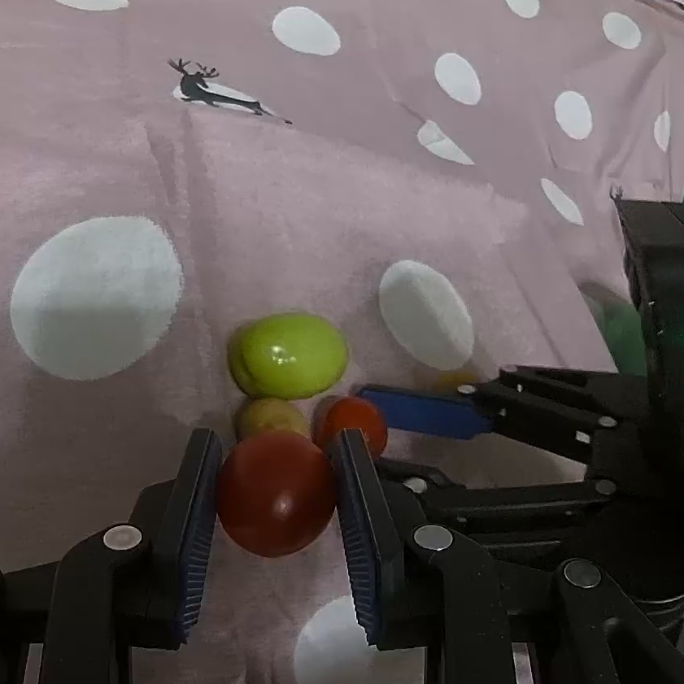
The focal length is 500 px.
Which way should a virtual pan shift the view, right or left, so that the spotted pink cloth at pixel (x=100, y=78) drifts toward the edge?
Right
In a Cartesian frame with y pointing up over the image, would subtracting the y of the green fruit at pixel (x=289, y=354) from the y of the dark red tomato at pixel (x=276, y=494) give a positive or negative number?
Negative
